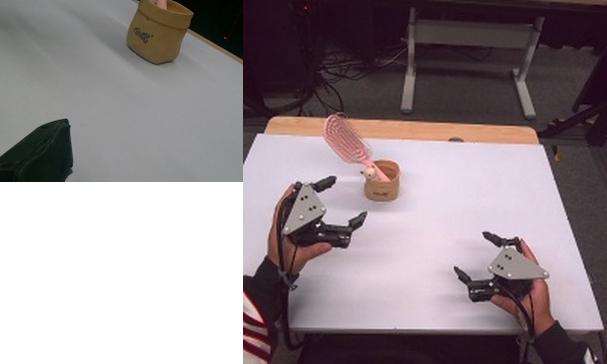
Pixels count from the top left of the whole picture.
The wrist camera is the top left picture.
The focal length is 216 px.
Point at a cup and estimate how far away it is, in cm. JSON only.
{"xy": [159, 32], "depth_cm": 29.1}
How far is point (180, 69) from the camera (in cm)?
33.2
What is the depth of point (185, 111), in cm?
24.8
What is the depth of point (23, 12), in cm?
33.5
